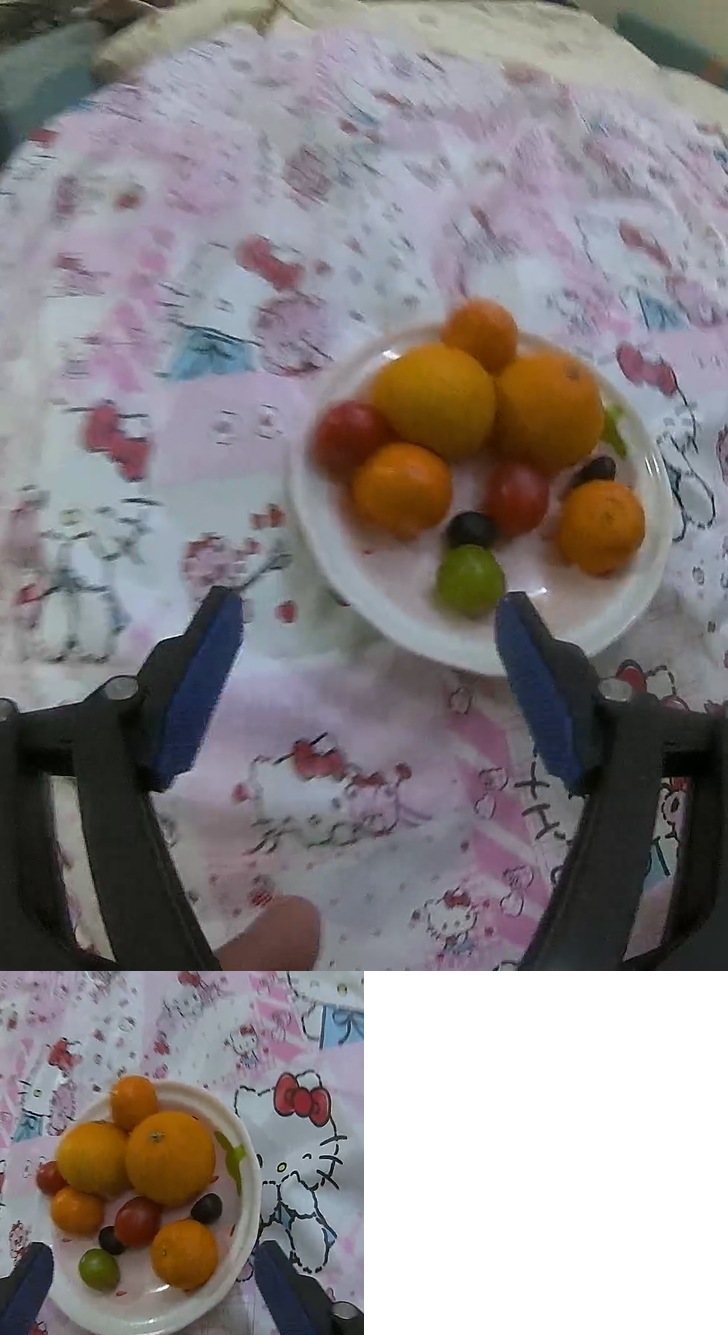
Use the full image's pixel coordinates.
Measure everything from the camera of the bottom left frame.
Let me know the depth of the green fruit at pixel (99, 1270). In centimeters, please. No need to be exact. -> about 23 centimeters
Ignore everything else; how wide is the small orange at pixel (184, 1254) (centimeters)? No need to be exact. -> about 4 centimeters
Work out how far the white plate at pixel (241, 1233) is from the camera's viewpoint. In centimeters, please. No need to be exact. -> about 19 centimeters
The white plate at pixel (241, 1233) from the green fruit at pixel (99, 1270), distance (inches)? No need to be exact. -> about 4 inches
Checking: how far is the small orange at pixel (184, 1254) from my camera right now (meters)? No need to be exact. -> about 0.19 meters
